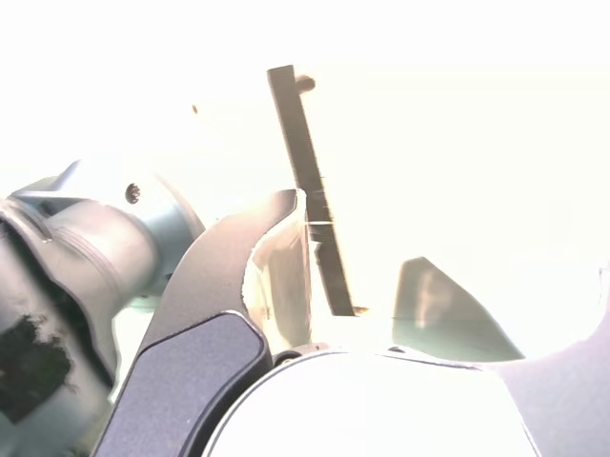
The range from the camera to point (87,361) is 18.2 centimetres.
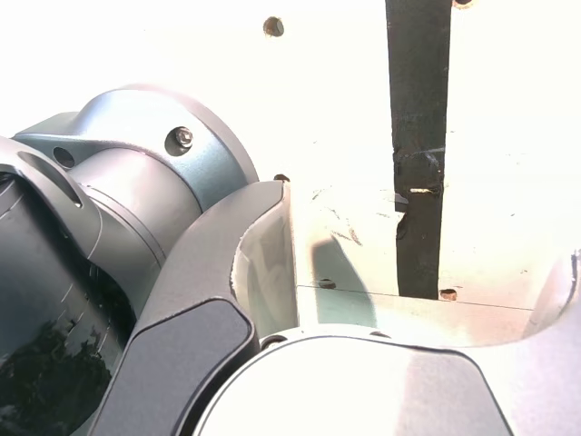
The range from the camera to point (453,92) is 12.8 centimetres.
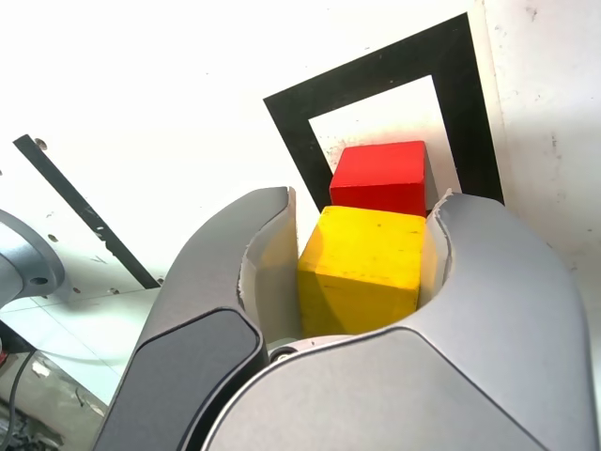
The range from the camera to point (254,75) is 18.1 centimetres.
